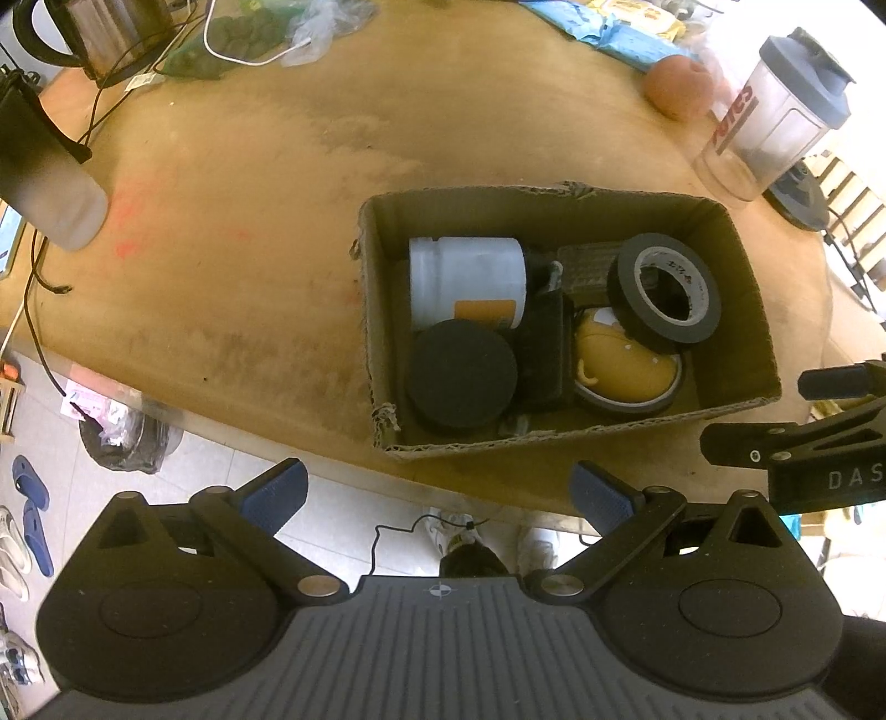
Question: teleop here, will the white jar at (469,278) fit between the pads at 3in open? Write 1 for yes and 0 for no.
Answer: 1

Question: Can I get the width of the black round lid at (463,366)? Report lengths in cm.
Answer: The black round lid at (463,366): about 5.4cm.

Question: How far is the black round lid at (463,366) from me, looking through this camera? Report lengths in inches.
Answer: About 8.2in from the camera.

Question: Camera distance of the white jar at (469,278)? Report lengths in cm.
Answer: The depth is 21.0cm.

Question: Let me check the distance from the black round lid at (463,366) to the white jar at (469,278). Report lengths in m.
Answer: About 0.046m.

